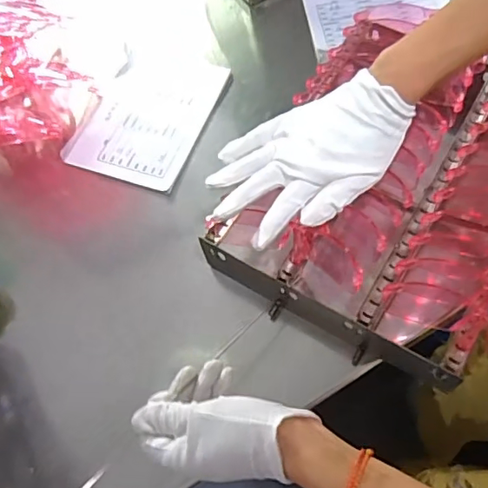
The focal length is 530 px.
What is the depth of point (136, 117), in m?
0.61
